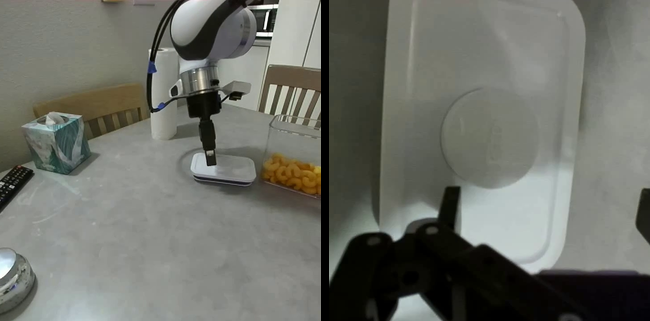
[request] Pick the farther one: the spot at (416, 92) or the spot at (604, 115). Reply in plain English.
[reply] Of the spot at (416, 92) and the spot at (604, 115), the more distant from the viewpoint is the spot at (604, 115).
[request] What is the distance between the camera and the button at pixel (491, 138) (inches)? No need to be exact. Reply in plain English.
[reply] The distance from the camera to the button at pixel (491, 138) is 7in.
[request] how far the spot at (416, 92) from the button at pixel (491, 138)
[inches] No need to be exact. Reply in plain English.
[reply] distance from the spot at (416, 92) to the button at pixel (491, 138) is roughly 2in
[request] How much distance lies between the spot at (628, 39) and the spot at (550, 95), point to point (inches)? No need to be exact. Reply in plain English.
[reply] Taking depth into account, the spot at (628, 39) and the spot at (550, 95) are 4in apart.
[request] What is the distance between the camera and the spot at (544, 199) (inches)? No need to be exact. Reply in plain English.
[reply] In this image, the depth of the spot at (544, 199) is roughly 7in.
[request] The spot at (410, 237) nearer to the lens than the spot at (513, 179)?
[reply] Yes.
